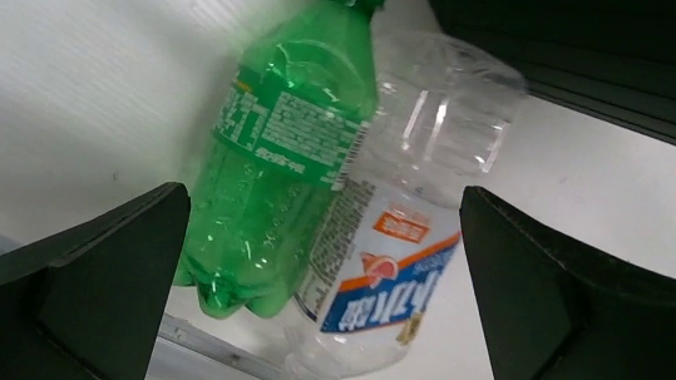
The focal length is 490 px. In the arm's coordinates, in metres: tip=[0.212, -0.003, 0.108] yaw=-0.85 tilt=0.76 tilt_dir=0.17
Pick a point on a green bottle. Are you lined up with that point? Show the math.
Green bottle: at (300, 107)
Spot straight below the gripper: (276, 159)
Offset right in the picture ≈ 0.010 m
Offset up in the picture ≈ 0.019 m
Picture right, in the arm's axes = (cos(yaw), sin(yaw)) = (cos(-0.85), sin(-0.85)) = (0.660, -0.751)
Picture up, in the arm's axes = (-sin(yaw), cos(yaw)) = (0.751, 0.660)
Move = offset right * picture right + offset up * picture up = 0.010 * (0.660, -0.751) + 0.019 * (0.751, 0.660) = (0.021, 0.005) m
New position = tip + move = (0.212, -0.003) + (0.021, 0.005) = (0.233, 0.002) m
Length of the move = sqrt(0.021^2 + 0.005^2) = 0.022 m
Lined up (within 0.02 m)? 0.022 >= 0.02, so no
